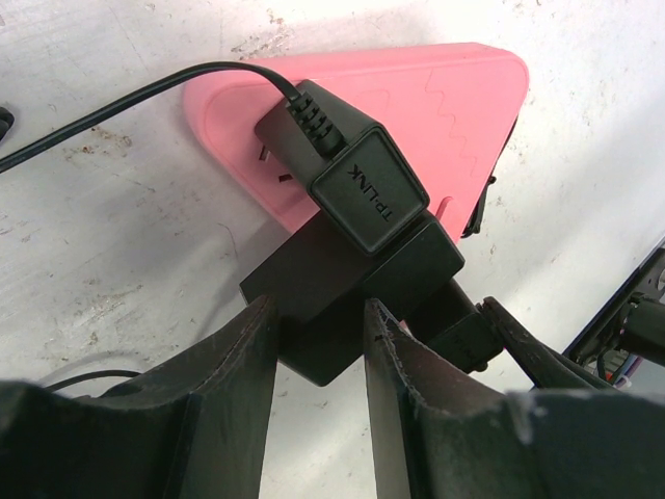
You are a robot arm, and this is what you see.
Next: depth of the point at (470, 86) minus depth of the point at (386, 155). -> 0.058 m
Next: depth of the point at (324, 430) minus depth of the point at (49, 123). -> 0.117 m
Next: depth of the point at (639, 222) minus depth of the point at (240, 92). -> 0.310 m
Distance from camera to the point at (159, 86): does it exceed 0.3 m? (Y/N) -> N
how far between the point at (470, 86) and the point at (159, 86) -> 0.119 m
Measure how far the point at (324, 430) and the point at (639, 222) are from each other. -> 0.394 m
